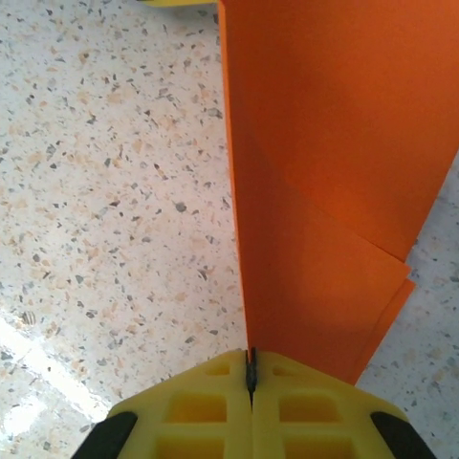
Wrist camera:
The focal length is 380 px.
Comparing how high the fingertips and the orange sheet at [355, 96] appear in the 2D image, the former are lower.
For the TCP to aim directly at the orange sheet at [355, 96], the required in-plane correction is 0.04 m right and 0.06 m up.
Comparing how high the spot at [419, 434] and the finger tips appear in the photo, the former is lower.
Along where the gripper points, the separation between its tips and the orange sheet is 0.08 m.
